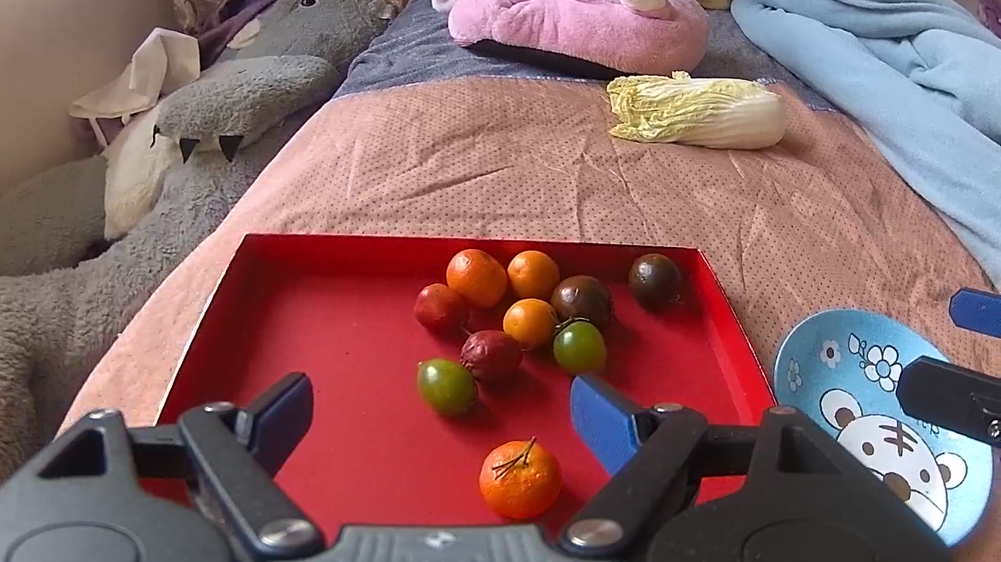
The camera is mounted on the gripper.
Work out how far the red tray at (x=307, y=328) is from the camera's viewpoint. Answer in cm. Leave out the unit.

32.8

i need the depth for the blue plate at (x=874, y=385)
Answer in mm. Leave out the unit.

282

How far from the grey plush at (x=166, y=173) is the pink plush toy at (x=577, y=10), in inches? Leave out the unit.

27.3

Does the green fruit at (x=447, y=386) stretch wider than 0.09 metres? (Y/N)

N.

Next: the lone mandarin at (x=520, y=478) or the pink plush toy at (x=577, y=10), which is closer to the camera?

lone mandarin

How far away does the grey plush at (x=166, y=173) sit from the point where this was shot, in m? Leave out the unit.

0.804

